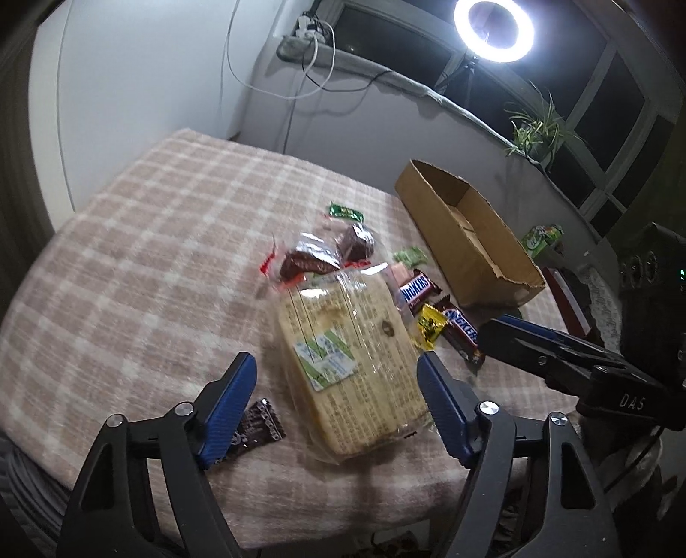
* **sensor-to-surface at (298, 251) distance:** 20.2 centimeters
* **lens-to-surface at (235, 412) distance:** 8.6 centimeters
* **the surface at (447, 416) depth from viewpoint:** 7.8 centimeters
